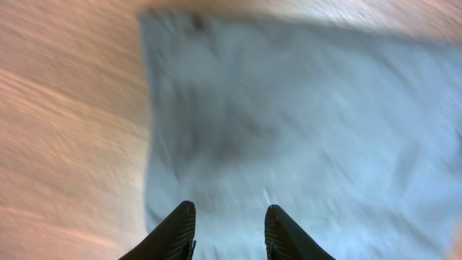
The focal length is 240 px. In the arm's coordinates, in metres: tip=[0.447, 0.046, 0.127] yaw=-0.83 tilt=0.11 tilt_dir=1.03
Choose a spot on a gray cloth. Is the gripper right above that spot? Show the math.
Gray cloth: at (308, 110)
Going straight down, the gripper lands at: (235, 118)
Offset right in the image: about 0.067 m
Offset up in the image: about 0.009 m
Image right, in the arm's axes = (cos(yaw), sin(yaw)) = (cos(-0.83), sin(-0.83)) = (0.675, -0.738)
Image up, in the arm's axes = (-sin(yaw), cos(yaw)) = (0.738, 0.675)
Move = offset right * image right + offset up * image up = 0.067 * (0.675, -0.738) + 0.009 * (0.738, 0.675) = (0.052, -0.043) m
Target = tip + move = (0.447, 0.046) + (0.052, -0.043) = (0.499, 0.003) m
Length of the move = sqrt(0.052^2 + (-0.043)^2) = 0.067 m
Lined up (within 0.02 m)? 0.067 >= 0.02, so no
